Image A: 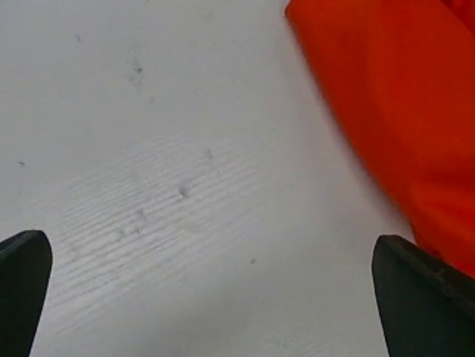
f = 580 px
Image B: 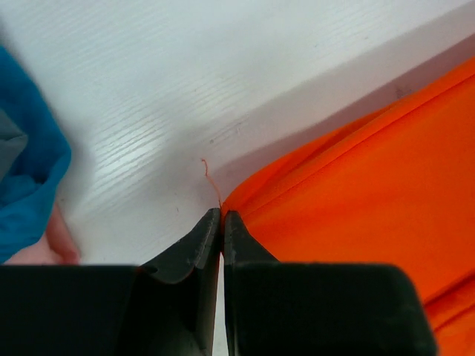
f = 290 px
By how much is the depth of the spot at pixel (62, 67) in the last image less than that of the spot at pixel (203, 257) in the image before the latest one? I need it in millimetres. 169 millimetres
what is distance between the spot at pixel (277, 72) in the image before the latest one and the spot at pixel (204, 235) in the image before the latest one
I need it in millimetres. 119 millimetres
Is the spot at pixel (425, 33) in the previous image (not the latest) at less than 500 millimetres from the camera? Yes
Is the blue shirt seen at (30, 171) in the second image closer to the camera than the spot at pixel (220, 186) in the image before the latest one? Yes
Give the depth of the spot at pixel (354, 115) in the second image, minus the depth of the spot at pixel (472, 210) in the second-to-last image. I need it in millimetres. -90 millimetres
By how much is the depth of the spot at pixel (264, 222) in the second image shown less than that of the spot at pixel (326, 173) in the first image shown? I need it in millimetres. 153 millimetres
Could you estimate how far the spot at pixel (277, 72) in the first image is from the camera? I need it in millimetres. 386 millimetres
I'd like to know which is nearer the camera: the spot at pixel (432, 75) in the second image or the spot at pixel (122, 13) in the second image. The spot at pixel (122, 13) in the second image
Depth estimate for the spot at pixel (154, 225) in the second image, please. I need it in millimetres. 226 millimetres
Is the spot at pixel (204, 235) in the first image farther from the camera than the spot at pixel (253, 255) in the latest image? Yes
